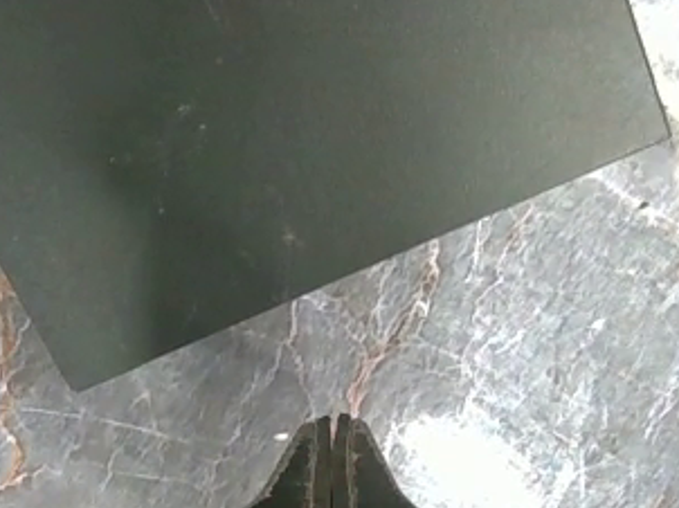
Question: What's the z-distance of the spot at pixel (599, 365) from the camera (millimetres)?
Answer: It's roughly 166 millimeters from the lens.

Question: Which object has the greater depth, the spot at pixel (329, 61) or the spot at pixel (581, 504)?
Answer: I'd go with the spot at pixel (581, 504).

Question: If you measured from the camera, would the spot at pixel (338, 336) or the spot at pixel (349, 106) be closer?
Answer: The spot at pixel (349, 106), I think.

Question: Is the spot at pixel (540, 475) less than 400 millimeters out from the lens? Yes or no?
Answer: Yes

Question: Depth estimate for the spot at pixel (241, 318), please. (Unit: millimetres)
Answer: Depth: 135 millimeters.

